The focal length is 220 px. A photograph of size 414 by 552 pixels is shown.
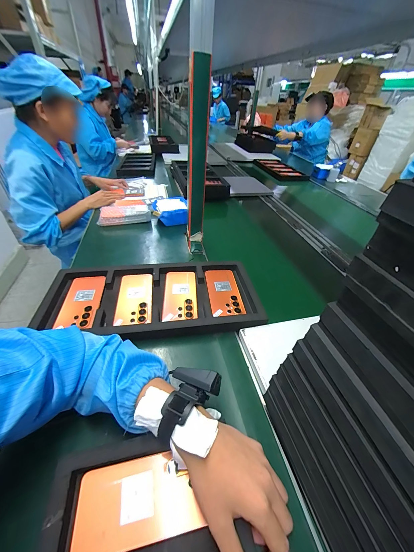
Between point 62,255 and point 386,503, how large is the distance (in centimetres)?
119.0

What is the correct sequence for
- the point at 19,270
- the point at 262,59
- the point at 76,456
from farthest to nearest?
the point at 262,59 → the point at 19,270 → the point at 76,456

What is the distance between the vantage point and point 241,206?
1.171 m

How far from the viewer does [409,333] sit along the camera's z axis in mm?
159

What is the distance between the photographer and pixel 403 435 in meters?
0.168

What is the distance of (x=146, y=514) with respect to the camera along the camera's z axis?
0.256 m

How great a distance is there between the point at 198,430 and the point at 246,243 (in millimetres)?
1124

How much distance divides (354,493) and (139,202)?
99.0 centimetres

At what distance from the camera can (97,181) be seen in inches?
42.59

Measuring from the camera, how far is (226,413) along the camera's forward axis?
358 millimetres

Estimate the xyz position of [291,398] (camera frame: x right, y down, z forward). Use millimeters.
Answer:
(113, 164, 296)

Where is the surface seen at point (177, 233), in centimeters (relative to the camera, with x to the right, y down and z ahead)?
(-10.9, -15.4, 80.5)

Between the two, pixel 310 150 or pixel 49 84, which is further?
pixel 310 150

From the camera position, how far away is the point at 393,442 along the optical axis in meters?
0.172

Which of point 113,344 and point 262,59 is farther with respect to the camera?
point 262,59

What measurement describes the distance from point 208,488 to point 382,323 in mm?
244

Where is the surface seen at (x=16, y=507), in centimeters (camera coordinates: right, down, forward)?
(-23.0, 27.9, 26.7)

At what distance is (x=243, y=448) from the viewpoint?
269 millimetres

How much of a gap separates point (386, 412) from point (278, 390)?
159mm

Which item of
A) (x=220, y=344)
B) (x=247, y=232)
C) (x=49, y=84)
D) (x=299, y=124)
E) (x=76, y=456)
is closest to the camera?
(x=76, y=456)

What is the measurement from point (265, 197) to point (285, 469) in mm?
1107

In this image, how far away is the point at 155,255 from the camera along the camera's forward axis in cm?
68.6

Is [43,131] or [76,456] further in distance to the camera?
[43,131]
